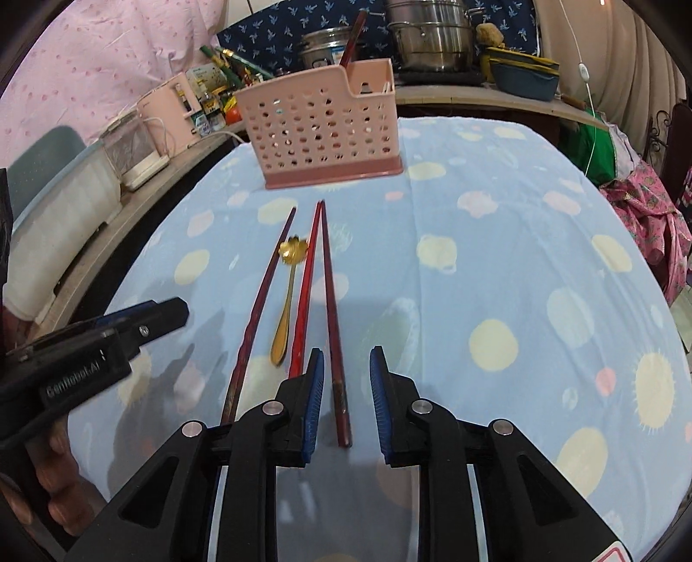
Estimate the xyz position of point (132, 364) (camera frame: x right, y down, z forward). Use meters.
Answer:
(-0.214, 0.073, 0.195)

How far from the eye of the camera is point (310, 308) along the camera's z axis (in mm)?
196

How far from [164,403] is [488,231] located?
1.016 ft

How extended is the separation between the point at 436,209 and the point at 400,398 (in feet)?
0.67

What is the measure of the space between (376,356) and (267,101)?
0.29 meters

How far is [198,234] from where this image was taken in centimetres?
30.5

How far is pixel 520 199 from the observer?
9.02 inches

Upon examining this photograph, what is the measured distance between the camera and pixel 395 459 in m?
0.06

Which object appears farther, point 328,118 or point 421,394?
point 328,118

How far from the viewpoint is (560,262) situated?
17.1 centimetres

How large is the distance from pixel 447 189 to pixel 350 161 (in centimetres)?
11.9

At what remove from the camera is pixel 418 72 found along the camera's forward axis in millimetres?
611

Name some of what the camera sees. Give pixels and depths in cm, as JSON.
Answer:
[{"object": "gold flower-bowled spoon", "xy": [288, 294], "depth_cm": 21.0}, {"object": "pink perforated utensil basket", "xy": [322, 134], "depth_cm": 26.9}]

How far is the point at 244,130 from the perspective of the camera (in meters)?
0.63

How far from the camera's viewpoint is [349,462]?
12.5 cm

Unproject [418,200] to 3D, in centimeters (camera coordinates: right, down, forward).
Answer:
(7.1, -9.1, 25.3)

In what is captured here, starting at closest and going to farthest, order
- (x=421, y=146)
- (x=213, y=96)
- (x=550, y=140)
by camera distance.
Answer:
1. (x=421, y=146)
2. (x=550, y=140)
3. (x=213, y=96)

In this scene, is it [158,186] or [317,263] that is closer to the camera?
[317,263]
